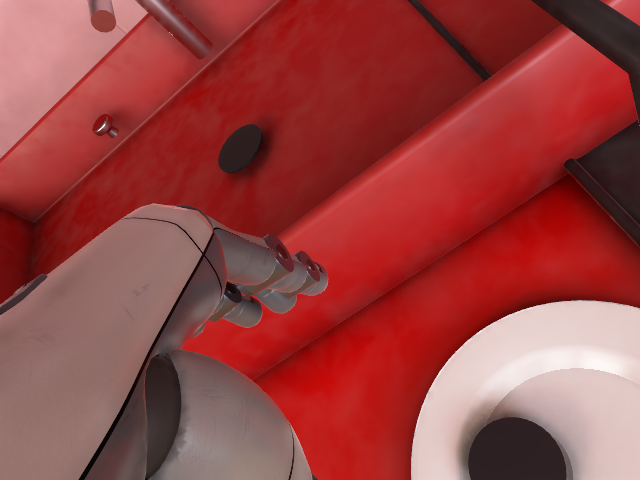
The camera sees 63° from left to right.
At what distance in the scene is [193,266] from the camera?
0.394ft

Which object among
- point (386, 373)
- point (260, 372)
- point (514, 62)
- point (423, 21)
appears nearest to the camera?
point (514, 62)

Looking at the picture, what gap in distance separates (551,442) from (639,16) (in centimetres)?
26.9

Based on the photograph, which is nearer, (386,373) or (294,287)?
(294,287)

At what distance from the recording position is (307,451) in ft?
1.457

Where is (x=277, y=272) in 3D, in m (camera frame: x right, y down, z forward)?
(-0.014, 0.011, 0.179)

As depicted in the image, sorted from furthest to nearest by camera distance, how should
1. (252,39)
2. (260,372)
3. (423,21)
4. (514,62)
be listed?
(252,39)
(423,21)
(260,372)
(514,62)

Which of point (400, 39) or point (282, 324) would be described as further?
point (400, 39)

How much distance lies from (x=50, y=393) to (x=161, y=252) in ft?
0.145

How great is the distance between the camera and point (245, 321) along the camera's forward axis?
22.6 centimetres

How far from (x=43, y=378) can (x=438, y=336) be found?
37.7 centimetres

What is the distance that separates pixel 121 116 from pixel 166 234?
0.814m

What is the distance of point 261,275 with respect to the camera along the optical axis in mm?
172

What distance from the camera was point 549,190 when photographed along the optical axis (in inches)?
16.66

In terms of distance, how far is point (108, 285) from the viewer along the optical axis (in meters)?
0.099

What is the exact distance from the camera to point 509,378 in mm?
367

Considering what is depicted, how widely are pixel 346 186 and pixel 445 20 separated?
29.9cm

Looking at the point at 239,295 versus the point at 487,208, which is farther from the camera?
the point at 487,208

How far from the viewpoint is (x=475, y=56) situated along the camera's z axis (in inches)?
20.23

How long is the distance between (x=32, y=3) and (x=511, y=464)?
1333 mm

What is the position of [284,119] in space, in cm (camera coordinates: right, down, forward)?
(-4.4, -15.0, 65.1)

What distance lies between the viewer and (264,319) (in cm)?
44.2

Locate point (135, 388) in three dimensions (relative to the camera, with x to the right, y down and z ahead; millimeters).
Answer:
(-30, 24, 86)
